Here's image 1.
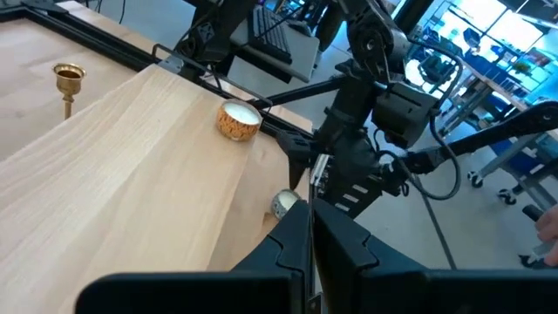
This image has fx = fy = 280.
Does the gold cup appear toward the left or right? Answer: Left.
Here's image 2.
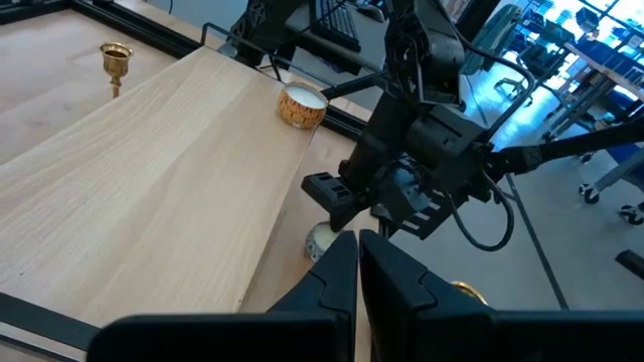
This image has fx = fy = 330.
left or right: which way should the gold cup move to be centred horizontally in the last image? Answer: Right.
